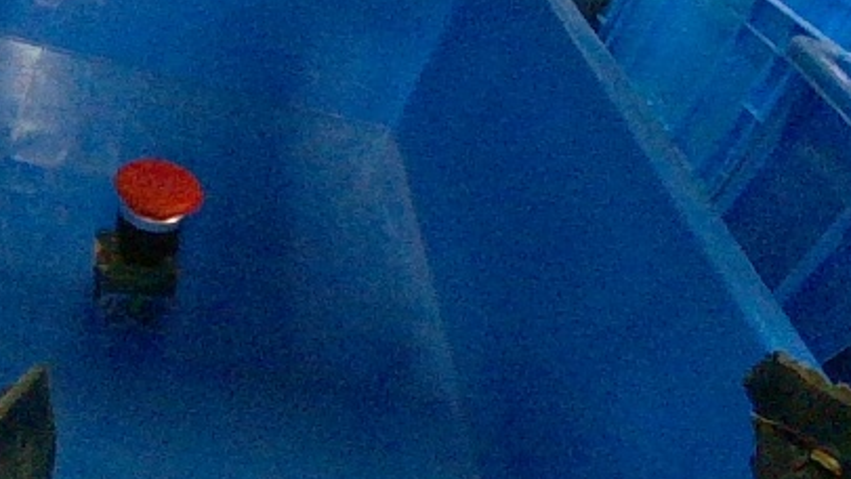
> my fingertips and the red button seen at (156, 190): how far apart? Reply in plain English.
approx 11.4 in
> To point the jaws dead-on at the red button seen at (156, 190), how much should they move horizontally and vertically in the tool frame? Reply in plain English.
Shift 3.1 in left and 4.2 in down.
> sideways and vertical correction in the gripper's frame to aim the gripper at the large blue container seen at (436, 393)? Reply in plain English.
Move 2.1 in right and 9.1 in down.
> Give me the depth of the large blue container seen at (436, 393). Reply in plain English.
It's roughly 17.5 in from the lens.
